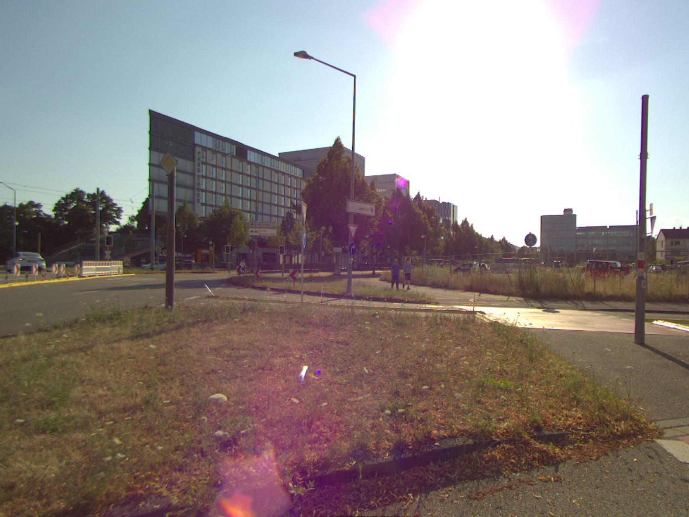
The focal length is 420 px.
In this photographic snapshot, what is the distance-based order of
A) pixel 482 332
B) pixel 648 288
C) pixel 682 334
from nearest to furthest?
pixel 482 332, pixel 682 334, pixel 648 288

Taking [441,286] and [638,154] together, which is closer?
[638,154]

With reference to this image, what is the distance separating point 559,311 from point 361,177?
35952 millimetres

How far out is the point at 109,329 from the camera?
23.3 feet

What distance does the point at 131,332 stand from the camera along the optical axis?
6998 millimetres

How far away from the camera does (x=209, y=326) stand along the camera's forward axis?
7.68 meters

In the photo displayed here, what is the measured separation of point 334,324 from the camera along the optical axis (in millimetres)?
8074

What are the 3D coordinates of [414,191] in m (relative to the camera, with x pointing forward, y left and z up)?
(75.05, -12.47, 11.57)

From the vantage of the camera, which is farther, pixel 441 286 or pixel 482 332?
pixel 441 286

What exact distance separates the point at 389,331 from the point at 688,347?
514 cm

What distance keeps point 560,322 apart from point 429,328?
4.06 m

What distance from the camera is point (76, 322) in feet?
25.1

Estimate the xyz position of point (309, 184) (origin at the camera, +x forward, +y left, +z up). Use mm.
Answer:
(45371, 3672, 7591)

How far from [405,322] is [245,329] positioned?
10.1 ft

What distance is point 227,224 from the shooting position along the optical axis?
6764 cm

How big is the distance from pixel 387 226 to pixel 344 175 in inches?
539

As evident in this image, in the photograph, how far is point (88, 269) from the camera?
30.6 meters

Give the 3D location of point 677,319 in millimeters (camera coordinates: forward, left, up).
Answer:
(10531, -8615, -1513)

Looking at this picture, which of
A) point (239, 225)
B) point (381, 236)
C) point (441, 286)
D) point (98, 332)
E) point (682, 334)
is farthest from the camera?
point (239, 225)

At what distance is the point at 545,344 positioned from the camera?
23.4 feet

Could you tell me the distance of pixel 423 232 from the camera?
236ft

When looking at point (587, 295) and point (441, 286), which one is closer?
point (587, 295)

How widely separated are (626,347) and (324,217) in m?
38.8
